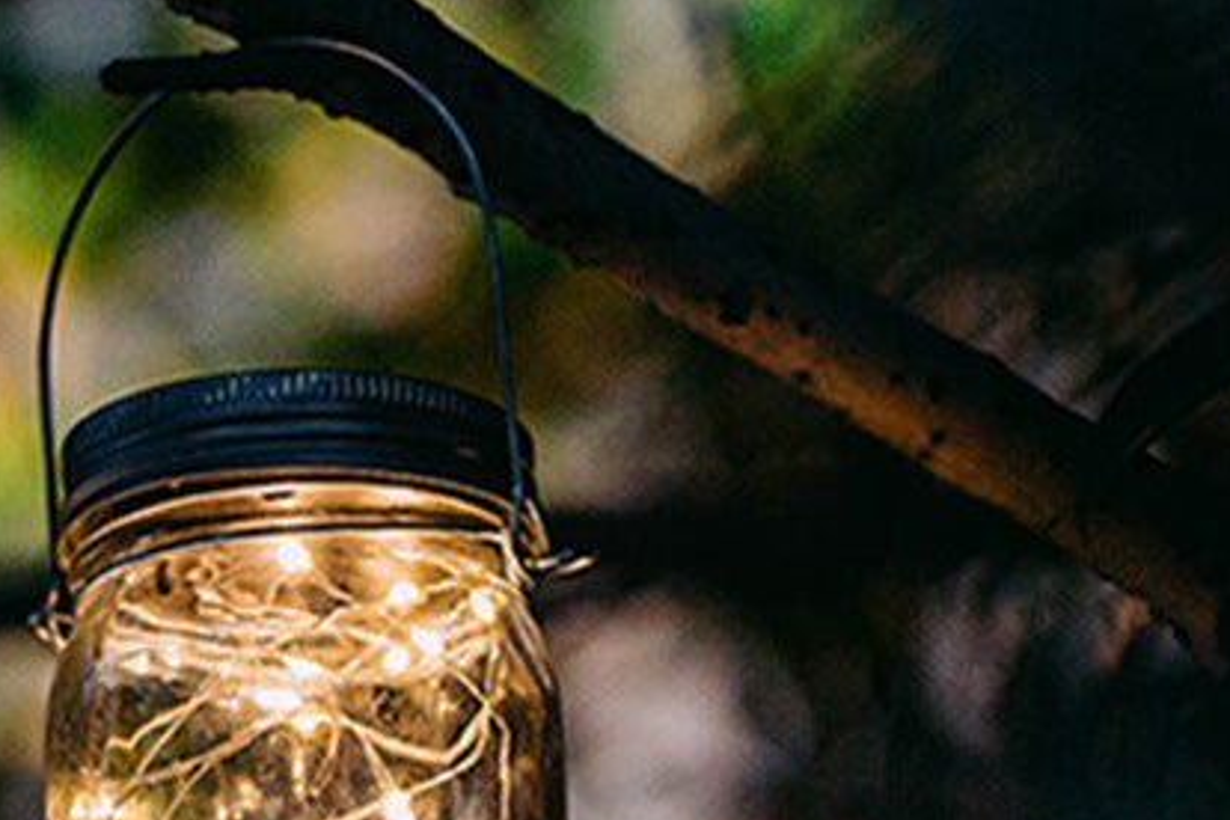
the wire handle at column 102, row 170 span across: 7.2 cm
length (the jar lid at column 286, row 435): 6.7 cm
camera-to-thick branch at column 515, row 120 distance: 67.1 cm
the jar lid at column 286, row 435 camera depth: 59.3 cm
